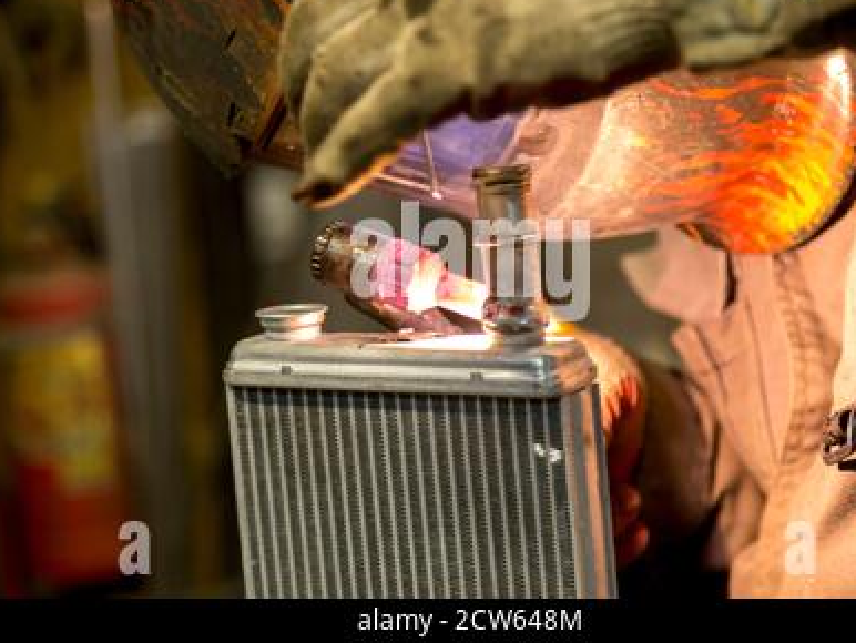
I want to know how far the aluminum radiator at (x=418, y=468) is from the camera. 90.4 centimeters
